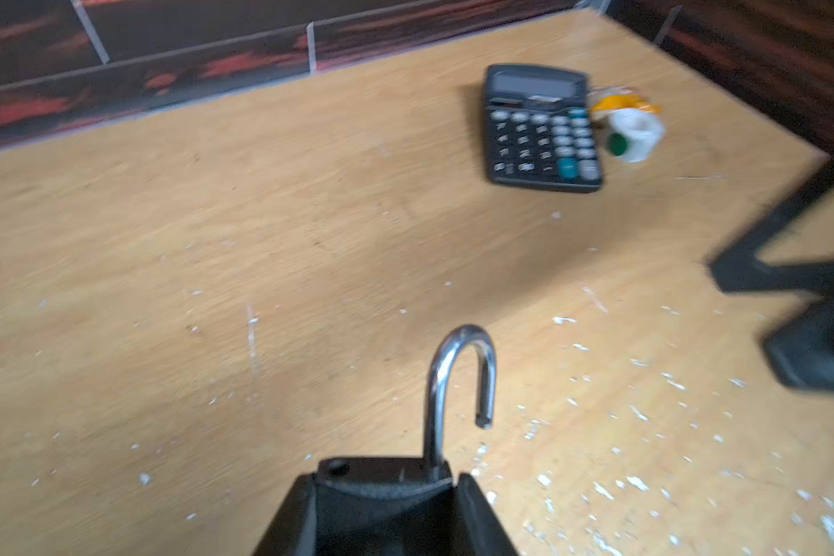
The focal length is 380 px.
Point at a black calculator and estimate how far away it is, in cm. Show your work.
Pixel: (541, 146)
Endpoints: (484, 128), (590, 128)
Size in pixels = 590 - 484 = 106 px
Actual size: about 11.4 cm
Distance from the camera = focal length * actual size / size in pixels = 380 * 11.4 / 106 = 40.9 cm
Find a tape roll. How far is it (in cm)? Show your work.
Pixel: (635, 127)
Endpoints: (635, 162), (636, 109)
Size in pixels = sqrt((636 - 635)^2 + (162 - 109)^2) = 53 px
Actual size: about 5.4 cm
Distance from the camera = focal length * actual size / size in pixels = 380 * 5.4 / 53 = 38.7 cm
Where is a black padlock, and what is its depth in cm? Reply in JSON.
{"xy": [382, 499], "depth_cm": 7.8}
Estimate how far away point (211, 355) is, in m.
0.279
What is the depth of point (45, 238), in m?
0.328
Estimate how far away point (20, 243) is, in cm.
32.4
